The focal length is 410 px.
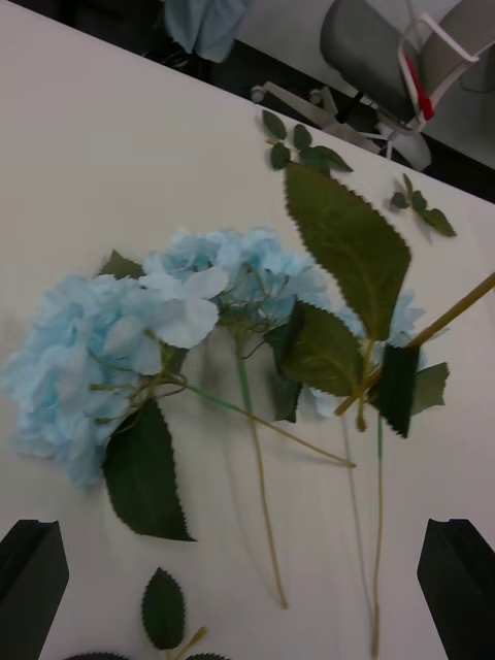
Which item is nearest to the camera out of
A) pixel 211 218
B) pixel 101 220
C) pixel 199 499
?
pixel 199 499

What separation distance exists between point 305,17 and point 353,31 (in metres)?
0.531

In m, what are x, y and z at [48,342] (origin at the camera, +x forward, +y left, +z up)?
(0.248, 0.121, -0.008)

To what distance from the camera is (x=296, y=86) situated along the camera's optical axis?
2.002 m

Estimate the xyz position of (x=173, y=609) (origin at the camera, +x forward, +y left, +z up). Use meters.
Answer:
(0.269, 0.048, -0.188)

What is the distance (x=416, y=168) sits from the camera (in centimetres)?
234.0

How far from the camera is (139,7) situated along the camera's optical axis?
1652mm

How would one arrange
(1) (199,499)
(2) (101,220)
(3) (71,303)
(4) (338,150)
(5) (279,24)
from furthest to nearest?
(5) (279,24)
(4) (338,150)
(2) (101,220)
(1) (199,499)
(3) (71,303)

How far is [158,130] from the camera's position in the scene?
1.430ft

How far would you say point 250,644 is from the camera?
29.1 cm

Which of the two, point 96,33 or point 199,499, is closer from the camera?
point 199,499

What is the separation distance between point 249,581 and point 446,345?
39.6 cm

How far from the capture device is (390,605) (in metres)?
0.356

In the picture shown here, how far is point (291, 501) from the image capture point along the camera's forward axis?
0.348 meters

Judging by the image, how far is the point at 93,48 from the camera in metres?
0.436

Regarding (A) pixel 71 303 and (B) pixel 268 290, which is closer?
(A) pixel 71 303

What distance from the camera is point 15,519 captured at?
0.252 m

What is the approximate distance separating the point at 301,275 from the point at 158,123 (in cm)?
25.0

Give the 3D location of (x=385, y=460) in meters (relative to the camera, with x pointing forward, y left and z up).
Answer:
(0.416, -0.144, -0.135)

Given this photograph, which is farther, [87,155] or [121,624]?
[87,155]

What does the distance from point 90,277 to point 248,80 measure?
1854 millimetres

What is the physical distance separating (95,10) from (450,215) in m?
1.610

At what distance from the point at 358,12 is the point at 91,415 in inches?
73.09
